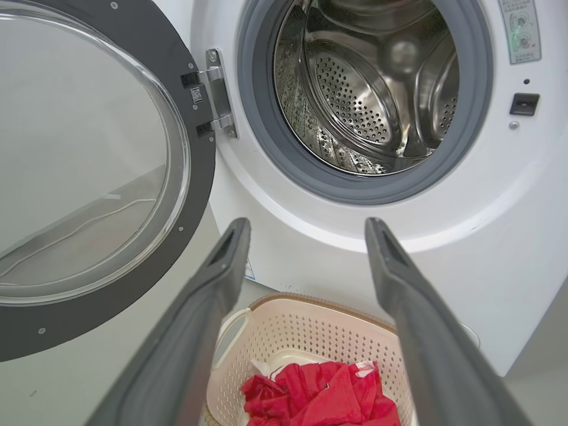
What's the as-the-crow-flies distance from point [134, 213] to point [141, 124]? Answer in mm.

131 mm

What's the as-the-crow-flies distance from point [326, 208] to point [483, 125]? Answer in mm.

255 mm

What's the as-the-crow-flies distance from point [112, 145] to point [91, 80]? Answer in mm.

81 mm

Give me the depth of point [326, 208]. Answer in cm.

49.4 cm

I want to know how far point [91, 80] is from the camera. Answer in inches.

14.2 in

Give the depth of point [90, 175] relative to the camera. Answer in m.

0.397 m

